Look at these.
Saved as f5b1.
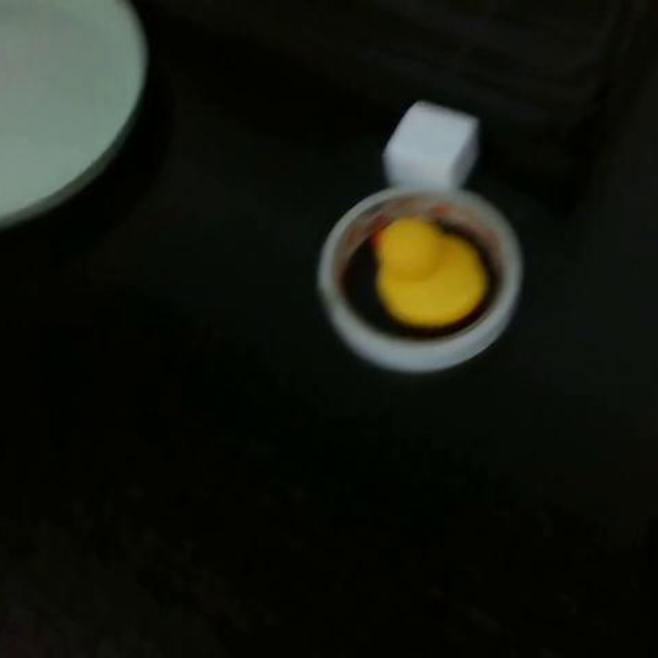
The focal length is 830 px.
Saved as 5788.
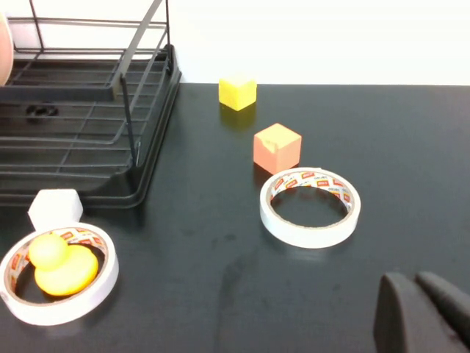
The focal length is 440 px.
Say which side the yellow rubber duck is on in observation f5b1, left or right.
right
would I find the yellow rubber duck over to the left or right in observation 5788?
left
